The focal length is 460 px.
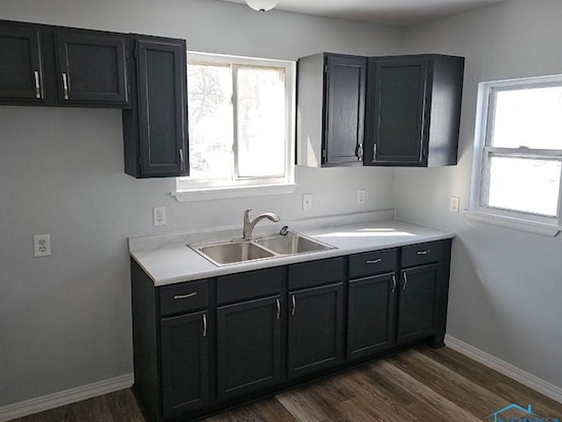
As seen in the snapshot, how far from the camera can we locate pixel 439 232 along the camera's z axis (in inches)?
133

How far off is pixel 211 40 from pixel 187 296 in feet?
5.30

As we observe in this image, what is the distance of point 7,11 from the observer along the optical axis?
2300mm

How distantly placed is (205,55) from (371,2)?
1.14 m

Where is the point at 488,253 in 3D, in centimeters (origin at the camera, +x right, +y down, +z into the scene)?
(144, 29, 318)

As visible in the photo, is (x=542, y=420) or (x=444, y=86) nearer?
(x=542, y=420)

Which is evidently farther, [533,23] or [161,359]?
[533,23]

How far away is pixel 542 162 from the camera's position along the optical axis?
9.51 feet

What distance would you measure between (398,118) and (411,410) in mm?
1876

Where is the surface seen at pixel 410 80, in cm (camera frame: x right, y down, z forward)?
(88, -89, 310)

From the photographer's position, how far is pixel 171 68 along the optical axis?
8.21ft

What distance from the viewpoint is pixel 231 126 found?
10.2 feet

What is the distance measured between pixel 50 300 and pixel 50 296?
0.02m

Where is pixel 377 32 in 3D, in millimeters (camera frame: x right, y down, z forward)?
(763, -1411, 3590)

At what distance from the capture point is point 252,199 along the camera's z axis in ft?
10.4

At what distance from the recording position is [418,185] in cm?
367

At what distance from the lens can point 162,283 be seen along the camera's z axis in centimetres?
228

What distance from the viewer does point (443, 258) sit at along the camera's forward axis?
3371 millimetres

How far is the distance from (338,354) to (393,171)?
5.42 ft

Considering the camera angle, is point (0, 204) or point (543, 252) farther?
point (543, 252)

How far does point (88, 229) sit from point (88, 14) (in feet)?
3.96
